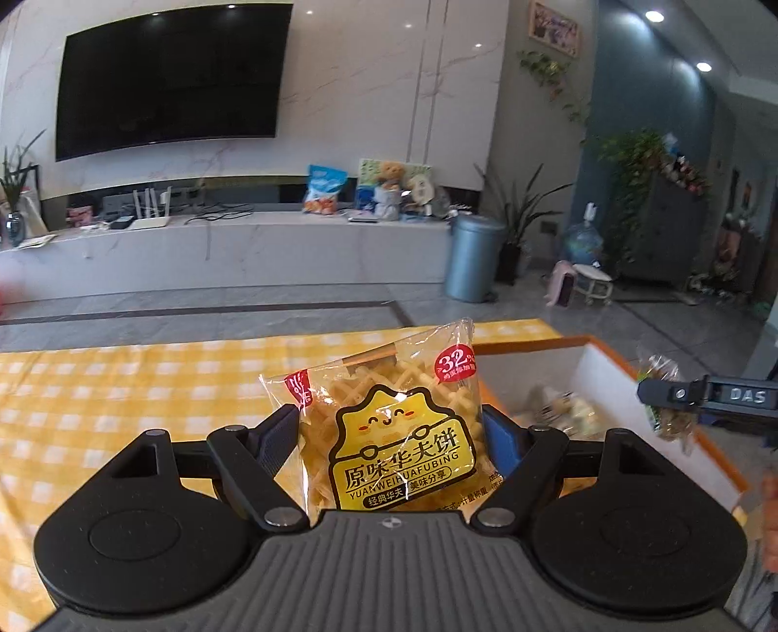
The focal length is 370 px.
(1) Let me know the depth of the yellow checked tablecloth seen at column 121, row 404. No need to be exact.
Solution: 35 centimeters
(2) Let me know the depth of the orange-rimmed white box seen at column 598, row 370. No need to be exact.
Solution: 39 centimeters
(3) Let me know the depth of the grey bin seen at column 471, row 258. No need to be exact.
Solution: 162 centimeters
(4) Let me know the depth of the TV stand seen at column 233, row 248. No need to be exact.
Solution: 145 centimeters
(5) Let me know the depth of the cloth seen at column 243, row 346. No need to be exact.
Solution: 49 centimeters
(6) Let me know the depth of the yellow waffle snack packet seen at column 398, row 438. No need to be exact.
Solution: 12 centimeters
